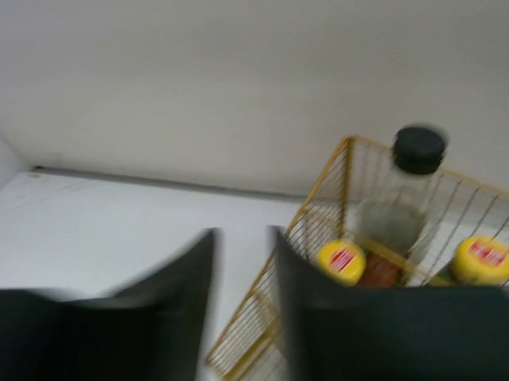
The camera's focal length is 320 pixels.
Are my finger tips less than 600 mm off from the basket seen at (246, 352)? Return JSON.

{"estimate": true}

